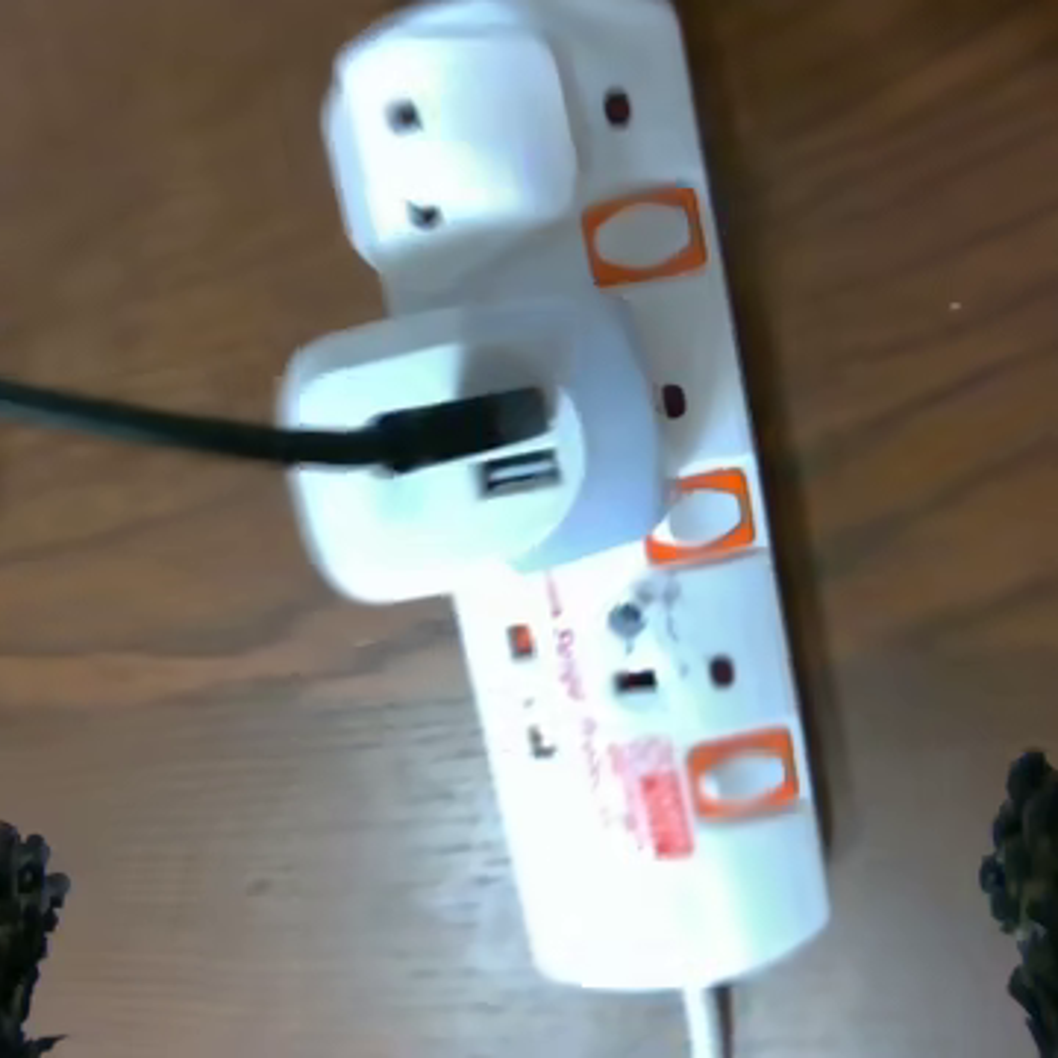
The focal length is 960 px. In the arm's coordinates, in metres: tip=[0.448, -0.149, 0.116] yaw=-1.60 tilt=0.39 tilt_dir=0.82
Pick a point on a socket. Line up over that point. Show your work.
Socket: pixel (680, 733)
Where the gripper would land: (628, 616)
Error right in the picture ≈ 0.011 m
Error up in the picture ≈ -0.024 m
Picture right, in the arm's axes = (cos(yaw), sin(yaw)) = (cos(-1.60), sin(-1.60)) = (-0.029, -1.000)
Picture up, in the arm's axes = (-sin(yaw), cos(yaw)) = (1.000, -0.029)
Move = error right * picture right + error up * picture up = 0.011 * (-0.029, -1.000) + (-0.024) * (1.000, -0.029) = (-0.024, -0.010) m
Target = tip + move = (0.448, -0.149) + (-0.024, -0.010) = (0.424, -0.159) m
Distance to move = sqrt((-0.024)^2 + (-0.010)^2) = 0.026 m
Lined up already (within 0.02 m)? 0.026 >= 0.02, so no
